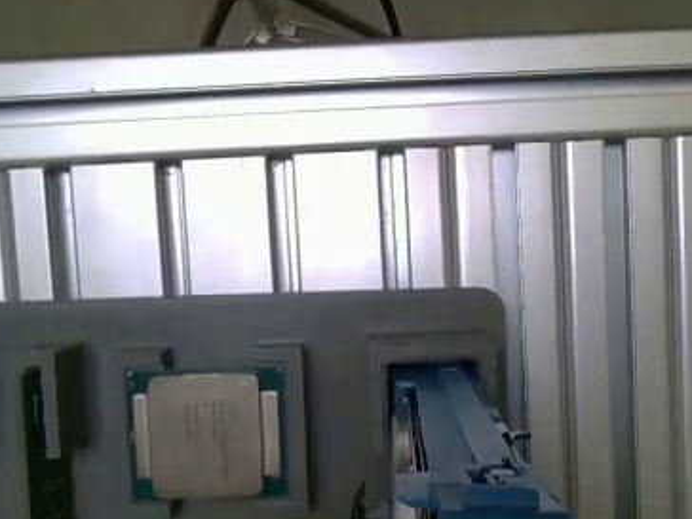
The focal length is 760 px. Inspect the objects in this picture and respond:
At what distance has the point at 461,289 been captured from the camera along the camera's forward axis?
10.28 inches

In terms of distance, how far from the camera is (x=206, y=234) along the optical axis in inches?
10.68

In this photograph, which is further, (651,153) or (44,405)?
(651,153)

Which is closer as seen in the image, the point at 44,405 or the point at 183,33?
the point at 44,405

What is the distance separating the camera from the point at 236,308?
0.860 feet

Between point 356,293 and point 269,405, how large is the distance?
0.159ft

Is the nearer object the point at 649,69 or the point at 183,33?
the point at 649,69

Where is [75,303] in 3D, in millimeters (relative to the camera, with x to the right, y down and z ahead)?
(-93, 15, 263)

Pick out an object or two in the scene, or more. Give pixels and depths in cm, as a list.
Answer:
- white-topped square chip (208,430): 24.9 cm

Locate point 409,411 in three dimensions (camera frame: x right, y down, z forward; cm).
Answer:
(1.8, 4.3, 20.8)

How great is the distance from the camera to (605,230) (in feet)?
0.879

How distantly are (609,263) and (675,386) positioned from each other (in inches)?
2.03

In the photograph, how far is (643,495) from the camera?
0.264 metres

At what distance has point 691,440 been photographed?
0.264m

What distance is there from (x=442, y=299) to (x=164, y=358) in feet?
0.316

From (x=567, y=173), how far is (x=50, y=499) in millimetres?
209

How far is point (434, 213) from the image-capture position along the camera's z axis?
269mm

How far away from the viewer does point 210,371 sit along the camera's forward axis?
0.252m
